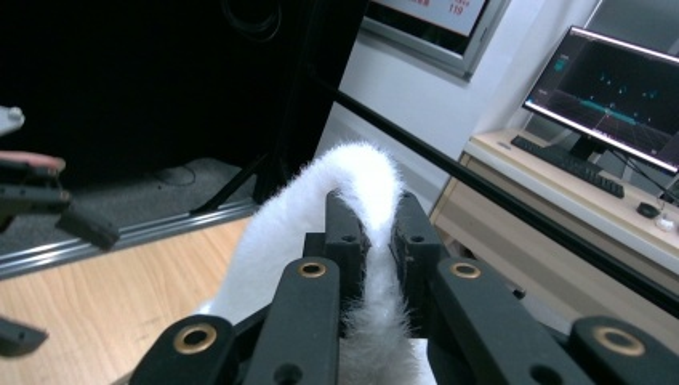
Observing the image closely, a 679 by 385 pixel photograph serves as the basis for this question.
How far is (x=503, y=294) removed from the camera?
6.2 cm

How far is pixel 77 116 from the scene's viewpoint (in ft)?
4.216

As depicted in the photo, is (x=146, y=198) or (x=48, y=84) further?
(x=146, y=198)

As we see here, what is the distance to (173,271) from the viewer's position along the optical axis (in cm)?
55.6

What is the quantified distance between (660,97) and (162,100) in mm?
1894

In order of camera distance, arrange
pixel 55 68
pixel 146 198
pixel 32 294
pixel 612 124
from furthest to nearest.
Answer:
pixel 146 198
pixel 612 124
pixel 55 68
pixel 32 294

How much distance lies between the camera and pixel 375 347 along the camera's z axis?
0.082 metres

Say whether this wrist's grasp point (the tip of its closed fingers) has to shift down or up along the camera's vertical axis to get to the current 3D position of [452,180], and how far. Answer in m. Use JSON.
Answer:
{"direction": "up", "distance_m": 0.054}

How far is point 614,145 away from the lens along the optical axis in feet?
4.414

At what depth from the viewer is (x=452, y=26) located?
4.106ft

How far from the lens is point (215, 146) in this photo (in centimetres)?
177.5

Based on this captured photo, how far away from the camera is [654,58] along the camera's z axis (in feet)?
4.001

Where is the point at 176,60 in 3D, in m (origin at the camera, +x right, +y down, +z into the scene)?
(-0.641, -0.522, 1.371)

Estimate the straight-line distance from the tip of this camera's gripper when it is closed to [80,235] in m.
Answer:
0.248

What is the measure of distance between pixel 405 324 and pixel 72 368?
48.8 cm

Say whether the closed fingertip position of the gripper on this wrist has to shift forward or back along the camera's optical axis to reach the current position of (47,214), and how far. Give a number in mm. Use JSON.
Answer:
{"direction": "forward", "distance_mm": 128}

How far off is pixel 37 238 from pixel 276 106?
102.6cm

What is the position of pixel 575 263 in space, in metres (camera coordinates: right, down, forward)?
(0.815, 0.247, 1.188)

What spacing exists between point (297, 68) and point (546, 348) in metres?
1.459

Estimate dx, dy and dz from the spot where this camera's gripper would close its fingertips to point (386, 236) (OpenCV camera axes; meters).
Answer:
(0.004, 0.005, -0.018)

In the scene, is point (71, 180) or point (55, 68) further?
point (71, 180)

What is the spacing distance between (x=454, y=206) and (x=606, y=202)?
50.8cm

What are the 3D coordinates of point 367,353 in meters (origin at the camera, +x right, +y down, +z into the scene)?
(0.007, 0.038, 0.083)

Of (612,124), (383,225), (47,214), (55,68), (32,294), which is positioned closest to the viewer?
(383,225)

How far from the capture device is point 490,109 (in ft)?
4.302

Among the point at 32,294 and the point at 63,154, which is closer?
the point at 32,294

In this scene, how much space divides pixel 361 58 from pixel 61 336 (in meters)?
1.450
